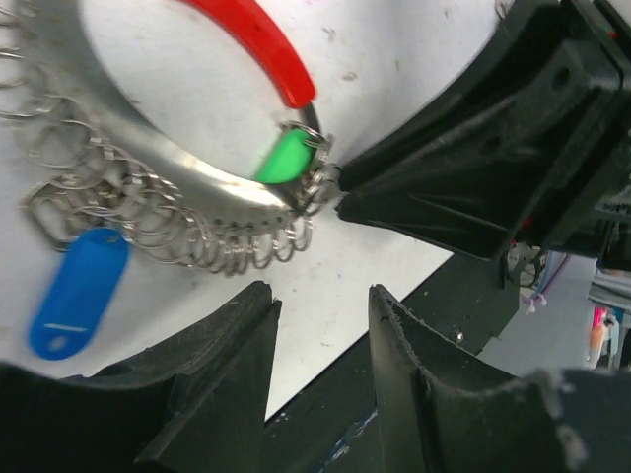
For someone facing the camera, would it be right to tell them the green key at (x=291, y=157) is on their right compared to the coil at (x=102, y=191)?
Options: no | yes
no
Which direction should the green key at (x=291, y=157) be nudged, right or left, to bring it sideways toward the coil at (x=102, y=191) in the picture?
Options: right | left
left
